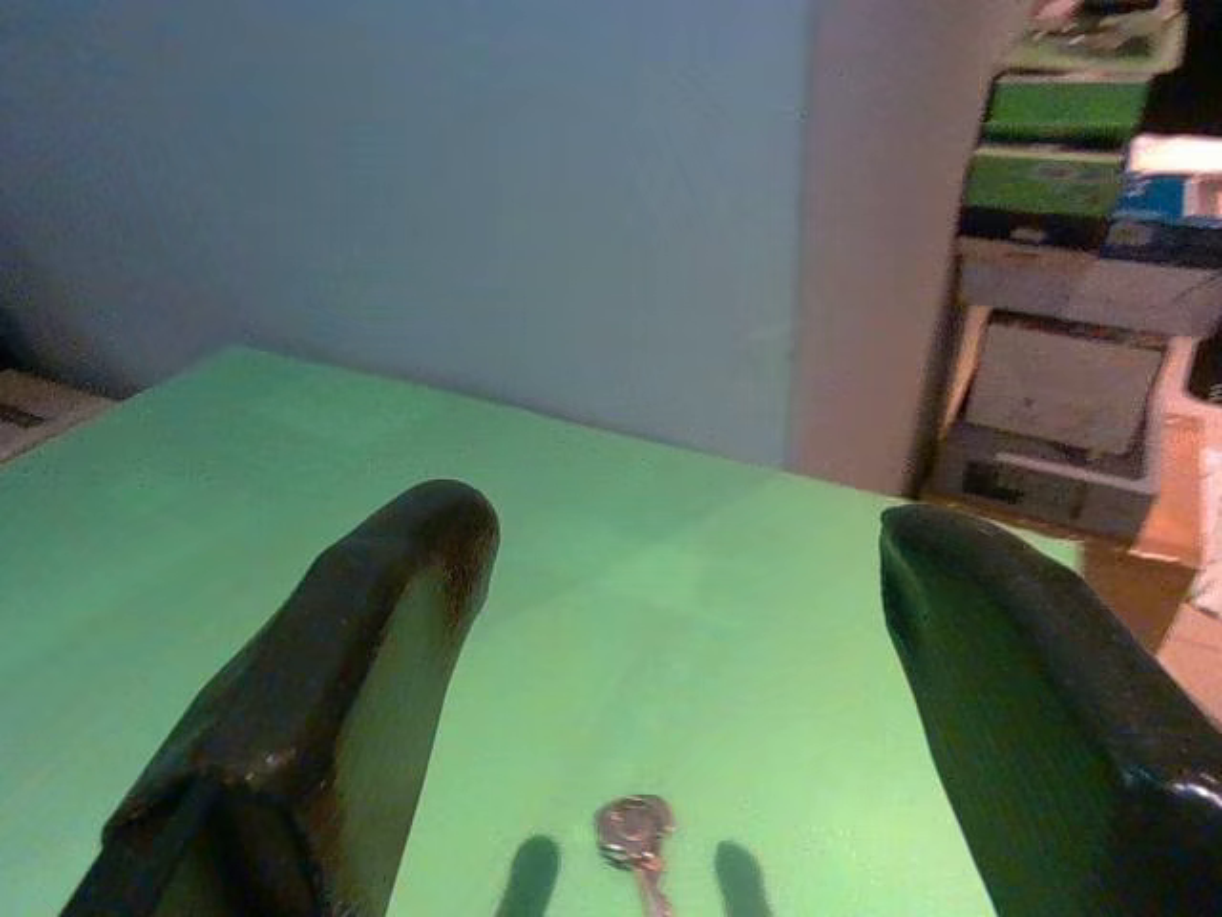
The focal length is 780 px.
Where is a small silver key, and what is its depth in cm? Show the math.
Pixel: (638, 841)
Opposite edges: (602, 855), (663, 855)
Apparent size = 663 - 602 = 61 px
True size ≈ 2.1 cm
Distance = focal length × true size / apparent size = 780 × 2.1 / 61 = 26.9 cm
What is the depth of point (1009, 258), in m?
0.810
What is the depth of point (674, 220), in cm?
37.6
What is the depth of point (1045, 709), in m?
0.066
